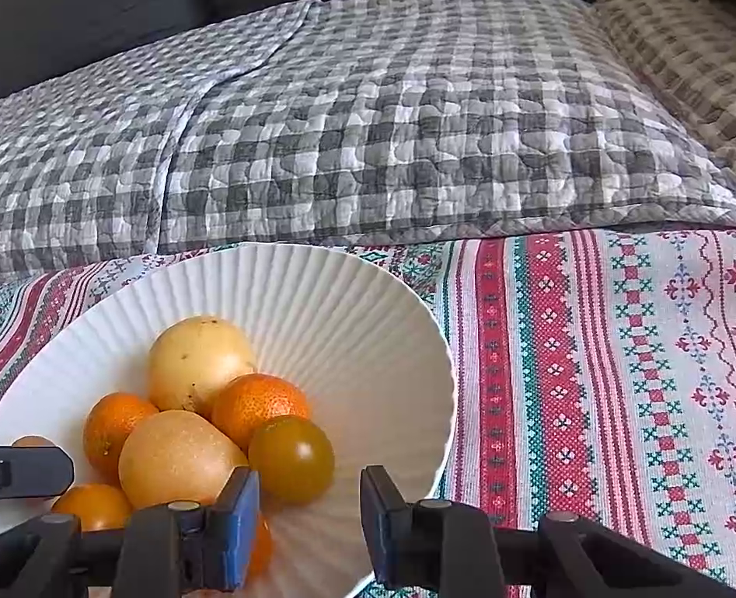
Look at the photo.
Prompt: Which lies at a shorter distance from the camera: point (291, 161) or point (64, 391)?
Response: point (64, 391)

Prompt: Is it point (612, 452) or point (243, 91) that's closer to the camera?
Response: point (612, 452)

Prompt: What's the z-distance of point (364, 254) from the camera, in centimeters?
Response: 32.1 centimeters

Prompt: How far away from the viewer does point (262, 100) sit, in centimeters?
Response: 40.9 centimeters

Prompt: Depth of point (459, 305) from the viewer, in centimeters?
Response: 26.6 centimeters

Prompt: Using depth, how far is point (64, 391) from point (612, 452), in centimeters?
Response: 24.7 centimeters

